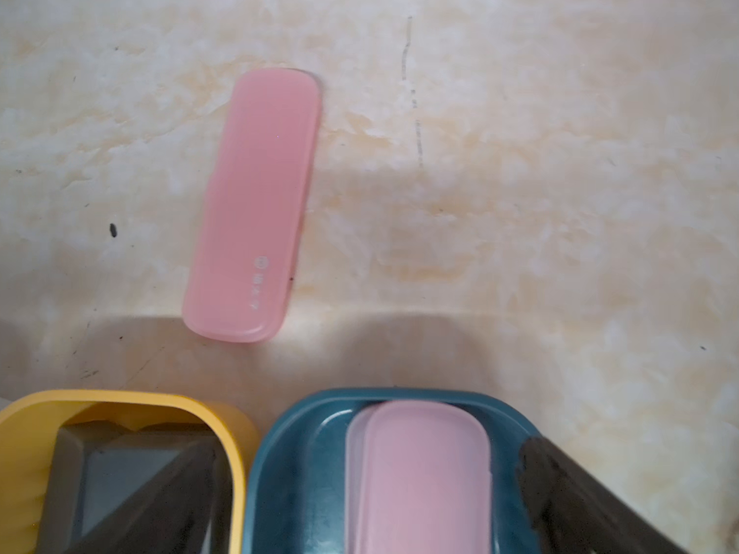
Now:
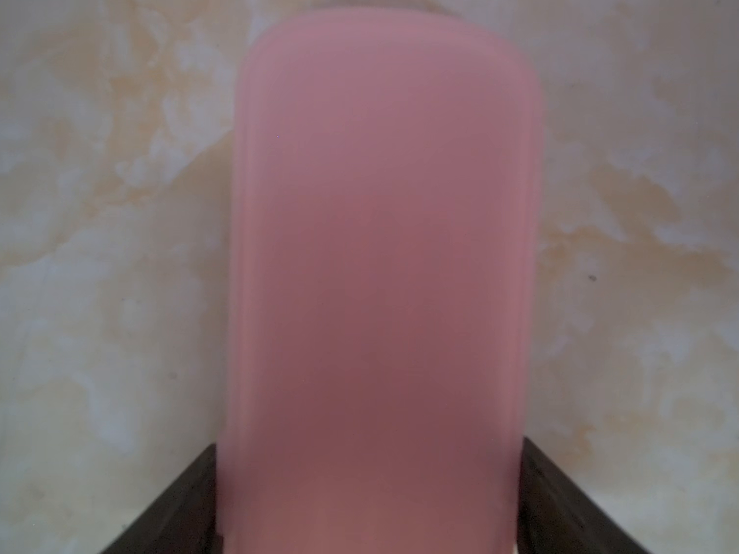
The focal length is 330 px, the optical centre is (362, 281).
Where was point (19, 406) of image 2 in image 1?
[147, 178]
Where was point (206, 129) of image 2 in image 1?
[223, 99]
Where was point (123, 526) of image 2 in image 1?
[171, 221]
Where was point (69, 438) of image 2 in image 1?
[160, 189]
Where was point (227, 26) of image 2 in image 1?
[234, 73]
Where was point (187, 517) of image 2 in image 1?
on the gripper
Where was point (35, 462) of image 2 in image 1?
[147, 196]
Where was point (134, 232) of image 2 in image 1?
[195, 127]
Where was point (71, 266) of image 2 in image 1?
[174, 136]
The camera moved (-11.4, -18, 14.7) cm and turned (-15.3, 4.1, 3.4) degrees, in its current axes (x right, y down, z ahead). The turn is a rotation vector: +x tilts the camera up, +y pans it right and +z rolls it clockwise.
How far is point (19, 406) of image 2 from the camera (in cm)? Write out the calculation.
Match in image 1: (147, 178)
Lens distortion: small, but non-square pixels can throw off triangulation
Estimated depth ≈ 9.8 cm
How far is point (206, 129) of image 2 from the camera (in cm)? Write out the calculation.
Match in image 1: (223, 99)
Lens distortion: small, but non-square pixels can throw off triangulation
Estimated depth ≈ 9.5 cm
